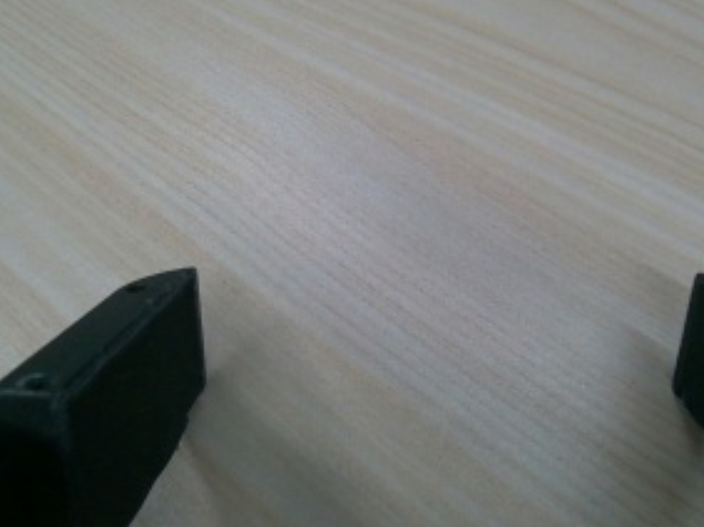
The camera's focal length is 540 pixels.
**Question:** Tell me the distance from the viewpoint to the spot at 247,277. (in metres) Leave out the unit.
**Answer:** 0.112

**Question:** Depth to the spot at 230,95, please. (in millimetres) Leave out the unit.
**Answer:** 134

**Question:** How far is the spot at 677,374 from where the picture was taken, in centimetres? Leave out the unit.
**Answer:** 9.5

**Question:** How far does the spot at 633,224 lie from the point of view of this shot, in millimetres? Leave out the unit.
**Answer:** 112

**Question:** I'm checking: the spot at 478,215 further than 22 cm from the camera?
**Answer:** No

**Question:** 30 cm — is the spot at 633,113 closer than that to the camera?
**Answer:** Yes

